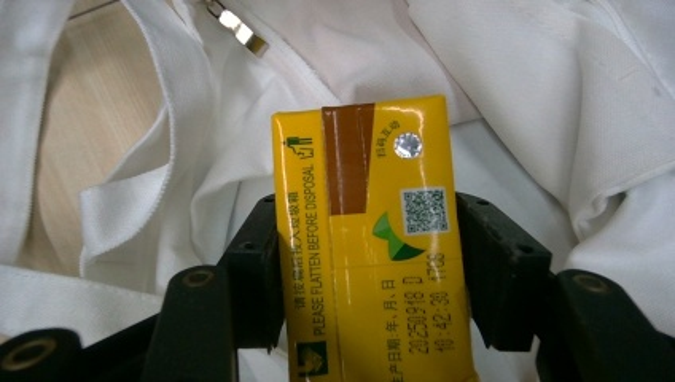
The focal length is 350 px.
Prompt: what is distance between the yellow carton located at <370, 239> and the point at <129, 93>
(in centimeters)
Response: 16.9 centimeters.

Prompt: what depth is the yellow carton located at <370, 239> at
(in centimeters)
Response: 8.8 centimeters.

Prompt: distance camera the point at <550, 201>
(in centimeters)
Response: 18.7 centimeters.

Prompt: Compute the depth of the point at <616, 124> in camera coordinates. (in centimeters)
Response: 13.7 centimeters.

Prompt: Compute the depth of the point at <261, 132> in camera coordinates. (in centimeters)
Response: 15.6 centimeters.

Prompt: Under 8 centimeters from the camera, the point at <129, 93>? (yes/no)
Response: No.

